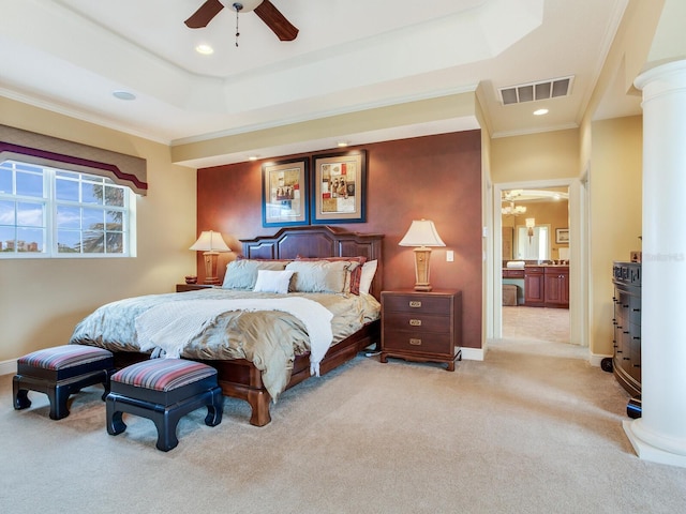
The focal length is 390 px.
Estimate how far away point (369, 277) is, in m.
4.488
